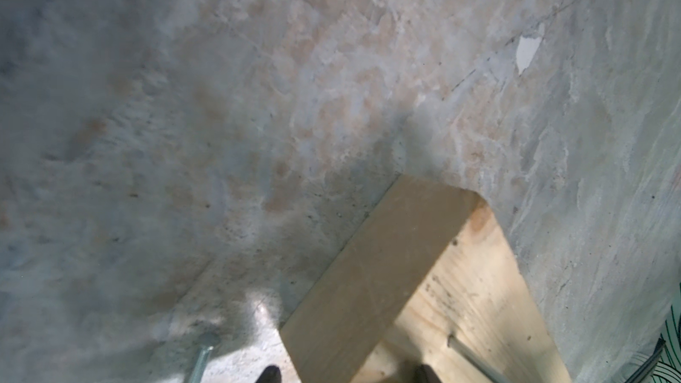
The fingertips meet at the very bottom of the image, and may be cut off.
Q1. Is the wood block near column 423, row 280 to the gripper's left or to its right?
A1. right

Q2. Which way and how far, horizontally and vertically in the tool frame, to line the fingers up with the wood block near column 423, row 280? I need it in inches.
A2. 0.9 right, then 1.3 up

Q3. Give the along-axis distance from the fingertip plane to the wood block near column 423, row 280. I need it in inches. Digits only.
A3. 0.2

